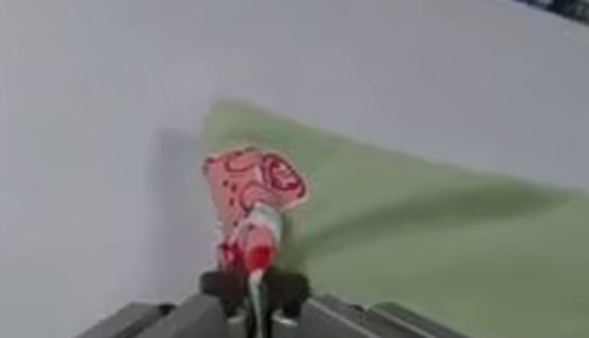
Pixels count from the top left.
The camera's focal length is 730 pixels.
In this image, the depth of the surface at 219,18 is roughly 35 centimeters.
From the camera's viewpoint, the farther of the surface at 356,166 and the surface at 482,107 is the surface at 482,107.
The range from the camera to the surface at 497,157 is 35 centimeters.
